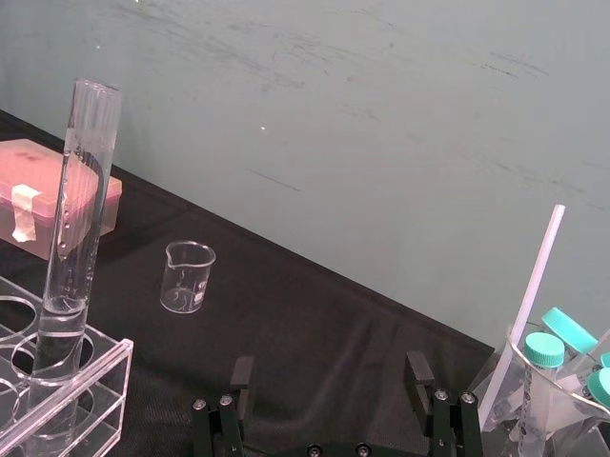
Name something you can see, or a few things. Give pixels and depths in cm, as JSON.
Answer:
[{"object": "test tube", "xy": [81, 200], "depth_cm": 14.9}, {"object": "rack", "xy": [71, 394], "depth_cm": 15.3}]

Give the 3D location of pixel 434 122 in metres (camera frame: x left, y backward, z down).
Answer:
(-0.206, -0.615, -0.185)

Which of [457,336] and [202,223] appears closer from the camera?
[457,336]

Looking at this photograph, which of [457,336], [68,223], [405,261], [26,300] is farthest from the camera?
[405,261]

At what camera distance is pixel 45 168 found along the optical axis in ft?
1.088

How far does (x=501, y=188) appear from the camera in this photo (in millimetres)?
614

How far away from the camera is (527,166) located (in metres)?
0.592

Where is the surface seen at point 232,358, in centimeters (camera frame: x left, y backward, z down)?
(5.9, -28.8, 9.6)

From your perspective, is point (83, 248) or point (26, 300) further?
point (26, 300)

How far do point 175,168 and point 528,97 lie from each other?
0.673 meters

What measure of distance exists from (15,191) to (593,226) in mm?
744

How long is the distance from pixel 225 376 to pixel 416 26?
22.60 inches

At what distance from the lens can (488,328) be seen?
698mm

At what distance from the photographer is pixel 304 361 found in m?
0.311

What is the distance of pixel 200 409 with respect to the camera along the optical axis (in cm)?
14.4

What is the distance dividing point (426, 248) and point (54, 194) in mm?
574

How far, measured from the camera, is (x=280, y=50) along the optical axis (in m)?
0.657

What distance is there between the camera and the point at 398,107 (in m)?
0.624
